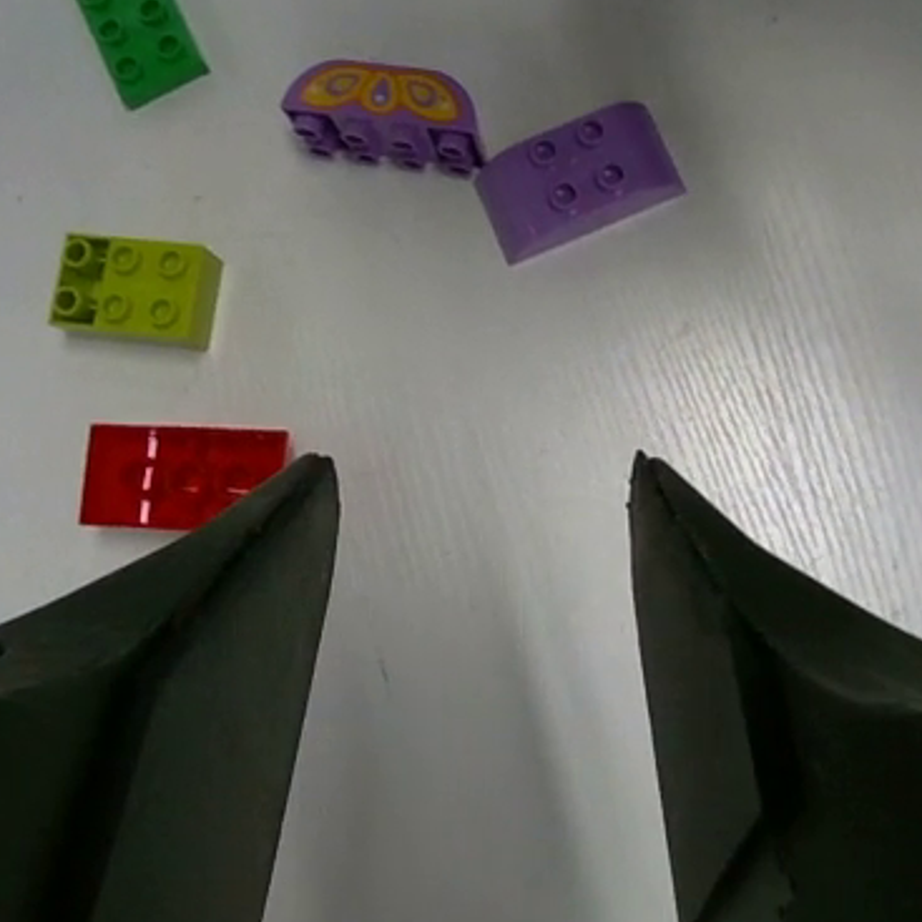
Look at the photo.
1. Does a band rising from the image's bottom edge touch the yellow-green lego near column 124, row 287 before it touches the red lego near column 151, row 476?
No
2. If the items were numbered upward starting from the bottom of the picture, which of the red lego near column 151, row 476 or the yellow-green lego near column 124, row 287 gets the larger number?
The yellow-green lego
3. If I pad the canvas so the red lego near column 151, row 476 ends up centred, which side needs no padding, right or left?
Right
